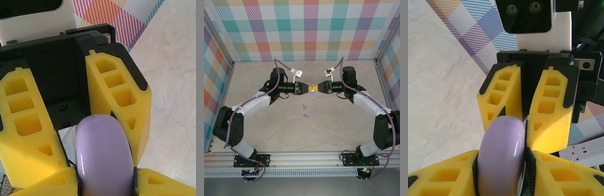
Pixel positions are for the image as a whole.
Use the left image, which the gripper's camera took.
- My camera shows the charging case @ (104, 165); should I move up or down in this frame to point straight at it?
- up
